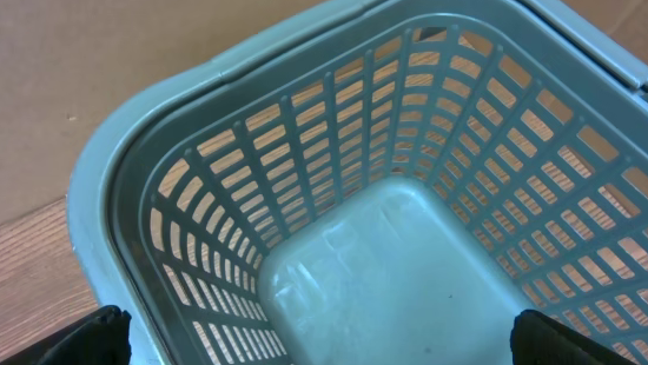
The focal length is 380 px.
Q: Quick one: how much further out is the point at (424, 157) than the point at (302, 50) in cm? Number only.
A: 18.4
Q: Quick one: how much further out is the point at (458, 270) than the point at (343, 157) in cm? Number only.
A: 7.4
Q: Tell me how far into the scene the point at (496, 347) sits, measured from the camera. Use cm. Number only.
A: 37.3
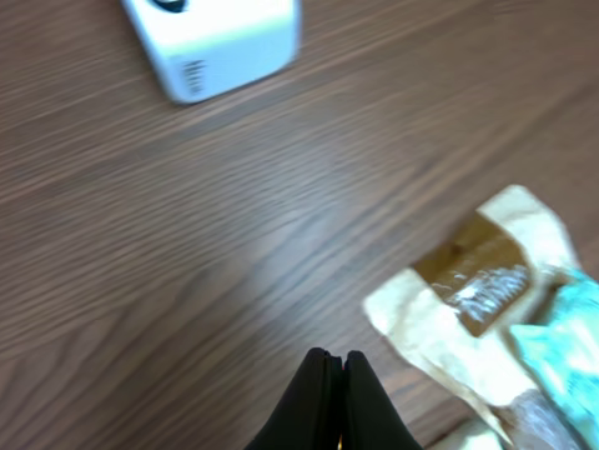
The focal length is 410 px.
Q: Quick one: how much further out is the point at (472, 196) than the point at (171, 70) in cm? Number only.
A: 5.4
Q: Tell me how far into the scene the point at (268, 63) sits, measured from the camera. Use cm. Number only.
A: 28.0
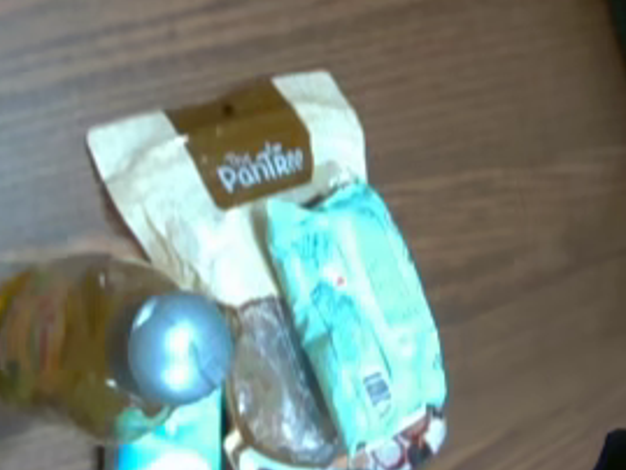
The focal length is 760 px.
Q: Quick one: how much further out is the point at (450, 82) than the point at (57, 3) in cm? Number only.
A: 14.7
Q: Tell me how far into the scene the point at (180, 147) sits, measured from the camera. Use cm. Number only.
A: 36.8
